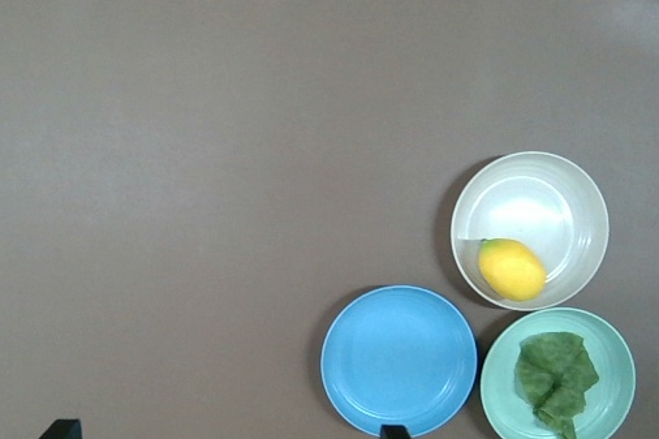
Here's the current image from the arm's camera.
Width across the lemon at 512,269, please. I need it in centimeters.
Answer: 6.2
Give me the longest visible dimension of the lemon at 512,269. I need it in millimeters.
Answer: 89
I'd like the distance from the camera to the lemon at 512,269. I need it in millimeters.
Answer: 587
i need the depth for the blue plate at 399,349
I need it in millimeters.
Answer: 655
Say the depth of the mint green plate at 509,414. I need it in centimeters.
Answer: 65.4
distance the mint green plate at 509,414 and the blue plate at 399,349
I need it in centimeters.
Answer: 16.8
